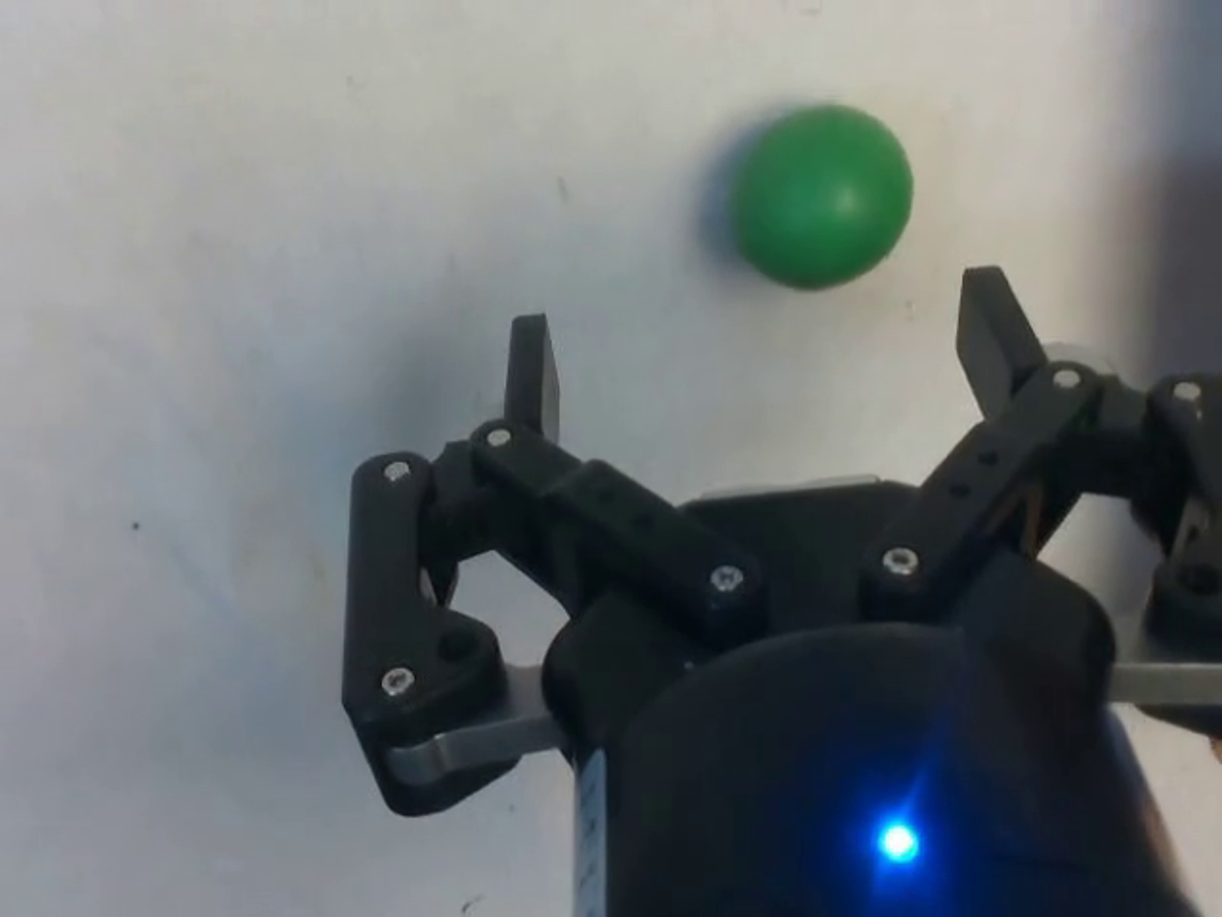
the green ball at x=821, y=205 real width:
4.2 centimetres
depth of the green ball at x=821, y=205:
26.7 centimetres
